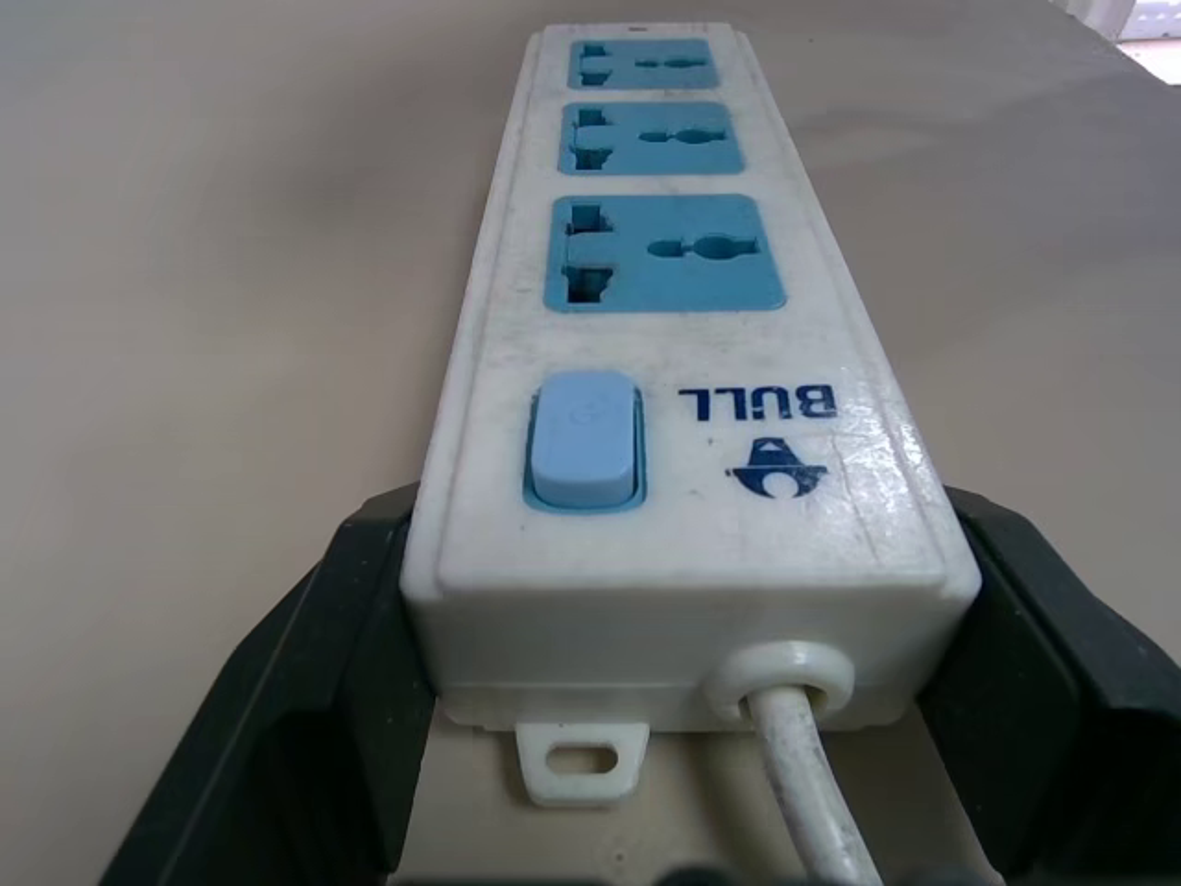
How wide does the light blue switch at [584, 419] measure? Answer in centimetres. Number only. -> 1.1
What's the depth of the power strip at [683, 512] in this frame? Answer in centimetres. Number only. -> 7.4
